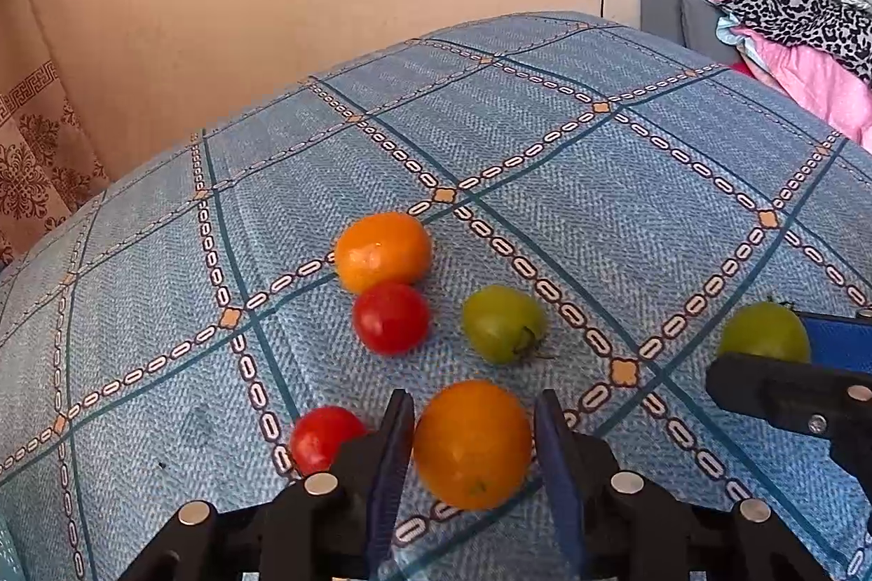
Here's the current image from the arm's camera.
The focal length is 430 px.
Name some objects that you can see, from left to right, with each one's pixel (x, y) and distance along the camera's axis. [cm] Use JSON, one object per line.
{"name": "red cherry tomato", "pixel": [316, 439], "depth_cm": 12.5}
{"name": "red cherry tomato", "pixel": [390, 319], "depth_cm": 15.3}

